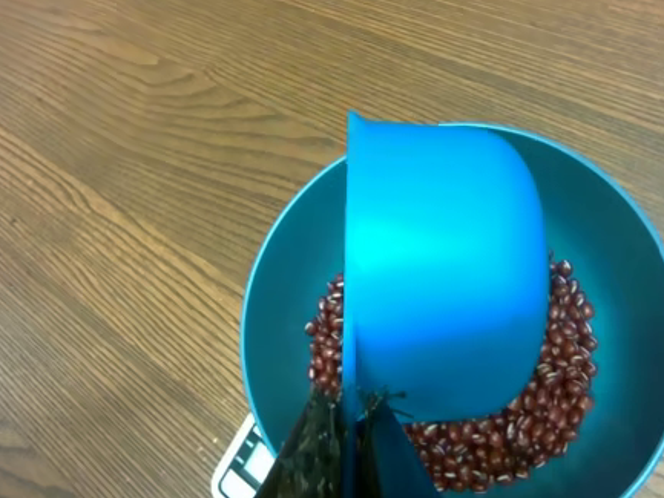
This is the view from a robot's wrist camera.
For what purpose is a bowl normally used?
Holding food or ingredients
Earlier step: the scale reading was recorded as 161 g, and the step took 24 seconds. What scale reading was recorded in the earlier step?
The recorded scale reading was 161 g.
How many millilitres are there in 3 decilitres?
There are 300 millilitres in 3 decilitres.
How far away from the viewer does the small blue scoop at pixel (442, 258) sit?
By my estimate, the small blue scoop at pixel (442, 258) is 10.4 centimeters from the camera.
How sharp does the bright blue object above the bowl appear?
Somewhat soft and blurred
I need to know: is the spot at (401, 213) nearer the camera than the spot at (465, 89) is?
yes
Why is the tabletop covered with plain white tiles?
The tabletop is not covered with white tiles; it has a brown wood-grain surface.
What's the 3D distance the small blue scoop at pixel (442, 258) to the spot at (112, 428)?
The straight-line distance between the small blue scoop at pixel (442, 258) and the spot at (112, 428) is 29.9 centimeters.
